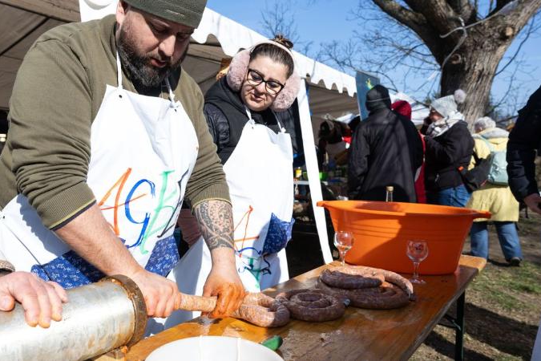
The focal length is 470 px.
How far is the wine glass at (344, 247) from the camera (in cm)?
239.1
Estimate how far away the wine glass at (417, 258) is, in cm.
222.9
